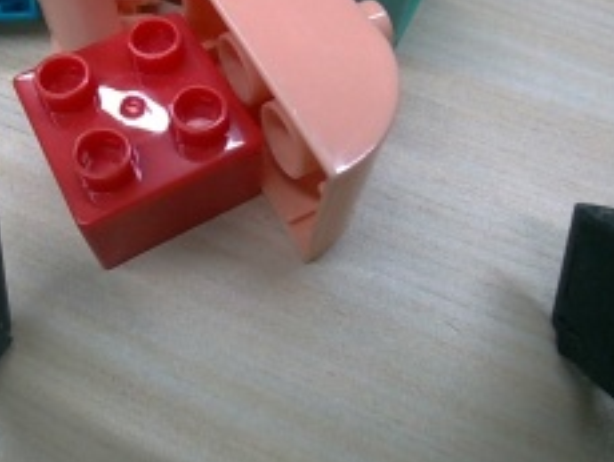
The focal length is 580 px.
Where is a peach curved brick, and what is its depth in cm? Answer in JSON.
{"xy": [302, 81], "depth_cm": 8.1}
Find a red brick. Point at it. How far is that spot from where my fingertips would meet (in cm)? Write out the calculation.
Where the fingertips would meet: at (271, 217), depth ≈ 11.2 cm
Red brick: at (137, 140), depth ≈ 9.1 cm
Forward = object depth − fingertip depth = 9.1 − 11.2 = -2.1 cm
Right of the fingertips ≈ -2.3 cm
Down from the fingertips ≈ -1.3 cm
Straight-line distance = √(forward² + right² + down²) = √((-2.1)² + (-2.3)² + (-1.3)²) = 3.4 cm
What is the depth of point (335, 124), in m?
0.08
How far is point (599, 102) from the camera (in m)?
0.12
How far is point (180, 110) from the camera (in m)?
0.09
